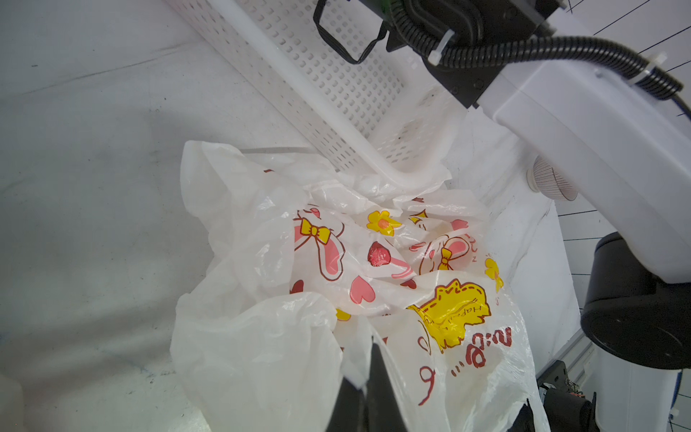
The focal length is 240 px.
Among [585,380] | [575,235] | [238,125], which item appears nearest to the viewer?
[238,125]

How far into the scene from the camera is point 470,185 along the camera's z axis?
0.409 metres

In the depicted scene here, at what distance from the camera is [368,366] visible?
79mm

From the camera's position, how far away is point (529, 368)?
21.5 cm

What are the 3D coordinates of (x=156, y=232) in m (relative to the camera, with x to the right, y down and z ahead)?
(-0.158, 0.011, 0.190)

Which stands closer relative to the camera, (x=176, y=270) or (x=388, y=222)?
(x=176, y=270)

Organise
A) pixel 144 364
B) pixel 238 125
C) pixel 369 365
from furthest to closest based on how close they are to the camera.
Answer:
pixel 238 125
pixel 144 364
pixel 369 365

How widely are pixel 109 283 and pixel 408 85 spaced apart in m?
0.389

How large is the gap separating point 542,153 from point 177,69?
298 millimetres

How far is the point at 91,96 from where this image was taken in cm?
18.1

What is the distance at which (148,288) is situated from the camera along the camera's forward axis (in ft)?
0.600

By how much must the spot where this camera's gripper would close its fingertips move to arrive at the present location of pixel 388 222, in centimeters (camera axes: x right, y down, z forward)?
(3.3, -4.5, 15.9)

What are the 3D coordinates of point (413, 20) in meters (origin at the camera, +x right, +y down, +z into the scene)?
(0.036, -0.120, 0.158)

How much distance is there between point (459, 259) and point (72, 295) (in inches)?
12.25

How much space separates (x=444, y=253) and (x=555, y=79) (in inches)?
6.36

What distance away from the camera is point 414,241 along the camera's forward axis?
0.262 meters

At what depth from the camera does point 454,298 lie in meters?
0.218

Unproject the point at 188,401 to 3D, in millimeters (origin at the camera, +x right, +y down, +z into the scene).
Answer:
(-130, 133, 186)

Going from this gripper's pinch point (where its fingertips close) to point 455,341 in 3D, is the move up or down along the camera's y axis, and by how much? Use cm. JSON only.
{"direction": "down", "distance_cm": 4.9}

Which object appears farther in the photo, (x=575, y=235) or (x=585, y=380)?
(x=575, y=235)

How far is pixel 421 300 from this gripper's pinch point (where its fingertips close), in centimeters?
13.5

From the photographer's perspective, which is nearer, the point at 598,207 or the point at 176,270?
the point at 598,207

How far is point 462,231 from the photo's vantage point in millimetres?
269

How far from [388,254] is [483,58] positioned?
154 mm

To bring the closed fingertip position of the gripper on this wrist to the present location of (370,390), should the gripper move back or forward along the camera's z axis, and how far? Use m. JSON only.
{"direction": "back", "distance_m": 0.025}

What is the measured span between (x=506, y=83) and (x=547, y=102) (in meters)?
0.026

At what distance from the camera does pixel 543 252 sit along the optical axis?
1.666 feet
